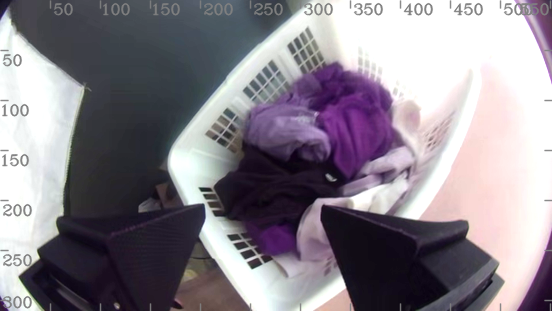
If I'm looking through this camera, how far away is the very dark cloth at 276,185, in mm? 290
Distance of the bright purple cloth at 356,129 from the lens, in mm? 313
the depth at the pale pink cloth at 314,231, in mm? 283
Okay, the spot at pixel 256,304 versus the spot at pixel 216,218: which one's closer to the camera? spot at pixel 256,304
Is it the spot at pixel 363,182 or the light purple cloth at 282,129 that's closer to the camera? spot at pixel 363,182
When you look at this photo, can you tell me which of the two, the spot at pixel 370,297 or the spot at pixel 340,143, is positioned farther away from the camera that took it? spot at pixel 340,143
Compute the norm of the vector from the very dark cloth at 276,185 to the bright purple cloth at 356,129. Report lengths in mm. 169
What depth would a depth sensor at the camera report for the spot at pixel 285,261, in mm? 320
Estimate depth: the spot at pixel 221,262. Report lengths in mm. 271
